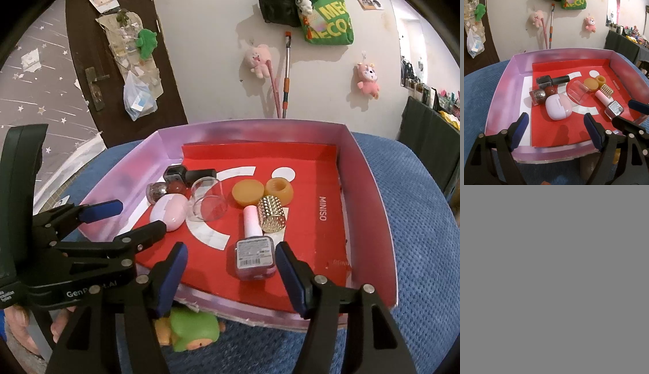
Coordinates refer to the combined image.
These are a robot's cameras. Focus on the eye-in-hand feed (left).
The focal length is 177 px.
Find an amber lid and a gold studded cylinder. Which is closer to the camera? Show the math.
Amber lid: pixel (247, 191), depth ≈ 20.6 cm
Gold studded cylinder: pixel (271, 213), depth ≈ 16.9 cm
Comparison: 16.9 < 20.6
Closer to the camera: gold studded cylinder
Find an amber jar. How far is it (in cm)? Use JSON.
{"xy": [279, 188], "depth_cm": 20.3}
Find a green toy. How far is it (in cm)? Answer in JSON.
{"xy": [192, 331], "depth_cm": 9.2}
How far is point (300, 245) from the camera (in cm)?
15.7
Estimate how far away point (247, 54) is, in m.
0.856
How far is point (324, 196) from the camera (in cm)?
19.1
